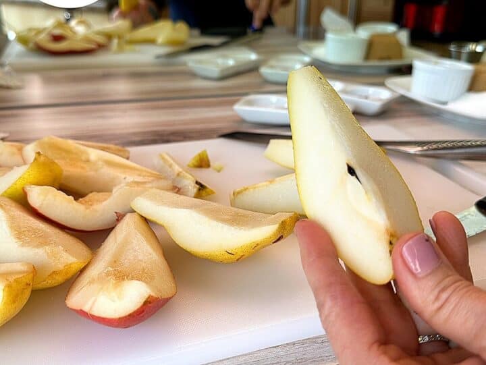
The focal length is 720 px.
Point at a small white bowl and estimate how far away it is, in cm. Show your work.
Pixel: (441, 79)
Edge pixels: (412, 79), (470, 78)
Size in the image = √((470 - 412)² + (79 - 78)²) = 58 px
Physical size ≈ 7.7 cm
Distance = focal length · physical size / size in the image = 720 · 7.7 / 58 = 95.6 cm
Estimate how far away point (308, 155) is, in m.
0.592
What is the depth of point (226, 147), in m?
0.838
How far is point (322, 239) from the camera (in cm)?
57.1
